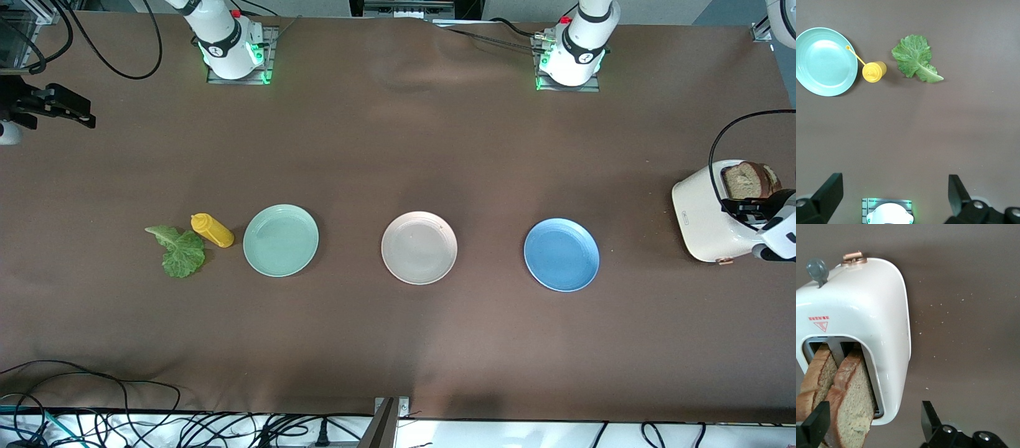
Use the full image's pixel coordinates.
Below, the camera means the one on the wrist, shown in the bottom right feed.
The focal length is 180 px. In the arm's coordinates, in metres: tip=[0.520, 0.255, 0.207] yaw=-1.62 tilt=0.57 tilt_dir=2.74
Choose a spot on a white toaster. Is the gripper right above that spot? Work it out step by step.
White toaster: at (858, 317)
Where the gripper would land: (888, 364)
Offset right in the image: about -0.029 m
Offset up in the image: about 0.060 m
Image right, in the arm's axes = (cos(yaw), sin(yaw)) = (cos(-1.62), sin(-1.62)) = (-0.049, -0.999)
Image up, in the arm's axes = (-sin(yaw), cos(yaw)) = (0.999, -0.049)
Move = offset right * image right + offset up * image up = -0.029 * (-0.049, -0.999) + 0.060 * (0.999, -0.049) = (0.061, 0.026) m
New position = tip + move = (0.520, 0.255) + (0.061, 0.026) = (0.581, 0.281) m
Length of the move = sqrt(0.061^2 + 0.026^2) = 0.066 m
Lined up (within 0.02 m)? 0.066 >= 0.02, so no
